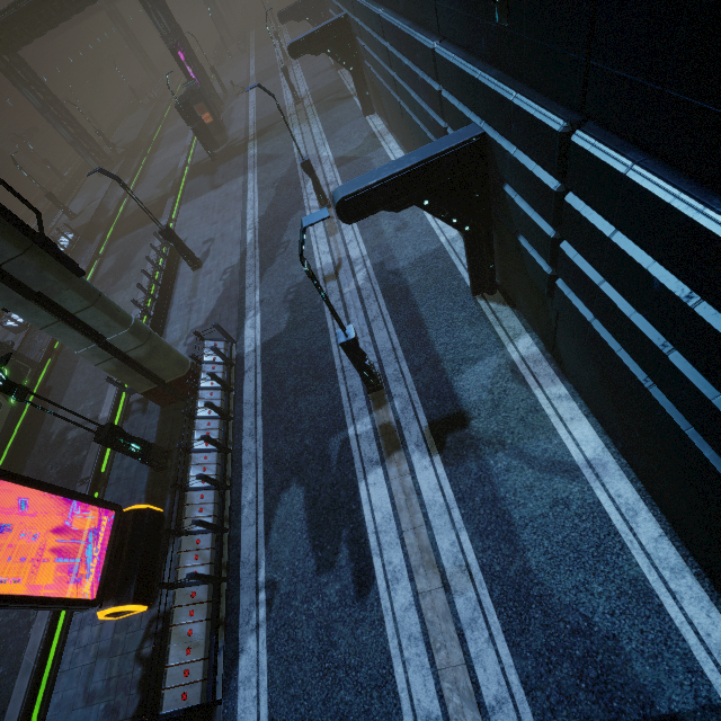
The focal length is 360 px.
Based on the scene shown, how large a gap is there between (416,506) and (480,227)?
7282 millimetres

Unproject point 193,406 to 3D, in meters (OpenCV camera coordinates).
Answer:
(-6.17, 1.68, 13.29)

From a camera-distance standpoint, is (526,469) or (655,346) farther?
(526,469)

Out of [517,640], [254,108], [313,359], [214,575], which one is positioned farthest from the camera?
[254,108]

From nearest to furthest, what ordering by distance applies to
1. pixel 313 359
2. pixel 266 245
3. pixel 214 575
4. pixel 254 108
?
pixel 214 575 < pixel 313 359 < pixel 266 245 < pixel 254 108

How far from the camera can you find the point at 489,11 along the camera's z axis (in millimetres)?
6281

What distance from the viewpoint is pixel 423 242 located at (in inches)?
554

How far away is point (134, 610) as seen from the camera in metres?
9.05

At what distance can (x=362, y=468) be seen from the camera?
31.7 ft

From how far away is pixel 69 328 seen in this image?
33.8ft

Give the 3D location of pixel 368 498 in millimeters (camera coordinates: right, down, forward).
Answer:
(214, 3499, 9141)

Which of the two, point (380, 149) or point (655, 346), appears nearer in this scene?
point (655, 346)

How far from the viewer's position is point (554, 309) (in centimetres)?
827

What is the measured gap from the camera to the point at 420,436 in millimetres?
9609

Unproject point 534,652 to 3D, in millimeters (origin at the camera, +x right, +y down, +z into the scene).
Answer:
(3155, 5300, 6535)

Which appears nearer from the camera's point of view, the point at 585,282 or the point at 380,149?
the point at 585,282

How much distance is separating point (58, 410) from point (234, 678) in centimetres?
1667

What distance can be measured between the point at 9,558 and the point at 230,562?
35.9 feet

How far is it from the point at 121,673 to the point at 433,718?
7.60 m

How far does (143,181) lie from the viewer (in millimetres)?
35500

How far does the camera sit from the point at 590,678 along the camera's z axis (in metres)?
6.12

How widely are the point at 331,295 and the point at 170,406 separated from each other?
746 centimetres

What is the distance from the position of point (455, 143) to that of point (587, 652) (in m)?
10.1
